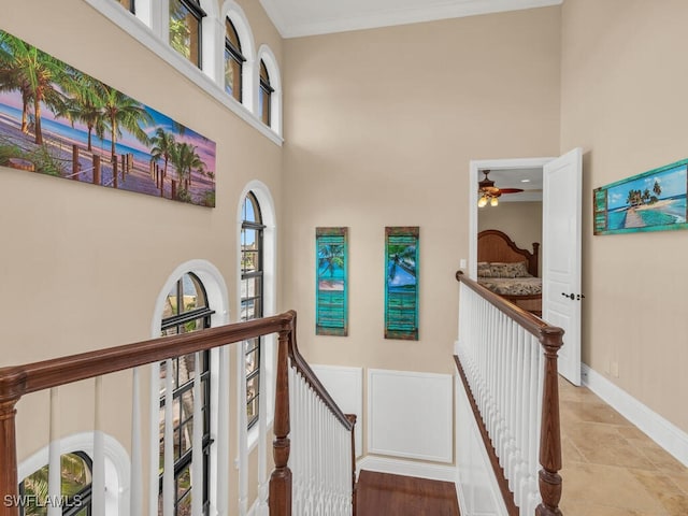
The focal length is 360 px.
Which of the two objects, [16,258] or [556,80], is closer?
[16,258]

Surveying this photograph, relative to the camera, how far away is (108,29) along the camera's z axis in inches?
80.2

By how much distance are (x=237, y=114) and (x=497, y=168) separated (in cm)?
291

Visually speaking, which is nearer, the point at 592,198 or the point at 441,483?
the point at 592,198

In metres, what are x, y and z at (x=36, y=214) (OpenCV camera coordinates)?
(-1.45, -0.20, 1.69)

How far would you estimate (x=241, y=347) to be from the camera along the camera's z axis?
1265 mm

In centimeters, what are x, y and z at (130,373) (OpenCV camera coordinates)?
(-132, 71, 221)

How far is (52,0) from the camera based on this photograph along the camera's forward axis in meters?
1.73

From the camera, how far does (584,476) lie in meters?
1.86

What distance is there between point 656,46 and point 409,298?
9.86 ft

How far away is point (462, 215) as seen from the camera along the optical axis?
4.22 metres

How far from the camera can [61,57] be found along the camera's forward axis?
1779mm

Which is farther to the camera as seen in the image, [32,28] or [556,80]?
[556,80]

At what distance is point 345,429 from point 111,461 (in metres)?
1.51

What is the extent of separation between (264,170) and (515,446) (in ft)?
11.7

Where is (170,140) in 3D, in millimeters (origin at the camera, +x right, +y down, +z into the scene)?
(-1229, -834, 2543)

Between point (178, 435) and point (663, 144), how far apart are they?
4048mm

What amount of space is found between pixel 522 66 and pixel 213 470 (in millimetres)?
5138

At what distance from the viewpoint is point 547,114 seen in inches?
158

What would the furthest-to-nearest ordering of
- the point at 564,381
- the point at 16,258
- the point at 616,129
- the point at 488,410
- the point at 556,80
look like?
1. the point at 556,80
2. the point at 564,381
3. the point at 616,129
4. the point at 488,410
5. the point at 16,258

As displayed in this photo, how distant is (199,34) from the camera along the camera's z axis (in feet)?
10.1

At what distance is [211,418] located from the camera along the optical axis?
3.16m

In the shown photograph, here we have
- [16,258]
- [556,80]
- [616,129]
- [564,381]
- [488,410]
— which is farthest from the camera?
[556,80]
